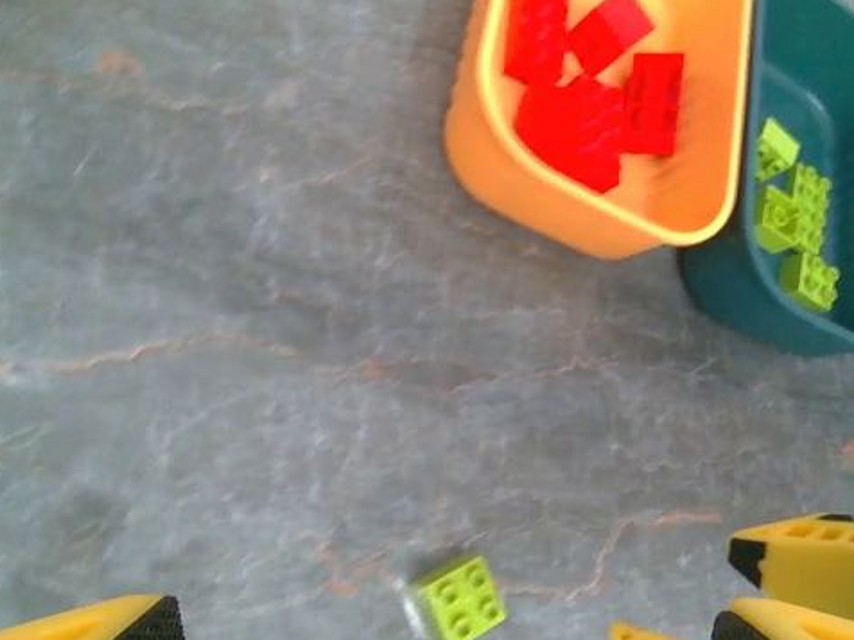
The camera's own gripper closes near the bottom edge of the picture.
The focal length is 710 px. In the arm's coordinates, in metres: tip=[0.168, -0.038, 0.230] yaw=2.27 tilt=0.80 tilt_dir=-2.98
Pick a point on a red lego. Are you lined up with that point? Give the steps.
Red lego: pixel (616, 24)
Where the gripper would land, going straight down: (197, 557)
Offset right in the picture ≈ 0.213 m
Offset up in the picture ≈ 0.300 m
Picture right, in the arm's axes = (cos(yaw), sin(yaw)) = (cos(2.27), sin(2.27)) = (-0.644, 0.765)
Picture up, in the arm's axes = (-sin(yaw), cos(yaw)) = (-0.765, -0.644)
Move = offset right × picture right + offset up × picture up = 0.213 × (-0.644, 0.765) + 0.300 × (-0.765, -0.644) = (-0.367, -0.030) m
New position = tip + move = (0.168, -0.038) + (-0.367, -0.030) = (-0.199, -0.068) m
Length of the move = √((-0.367)² + (-0.030)²) = 0.368 m
Lined up (within 0.02 m)? 0.368 ≥ 0.02, so no
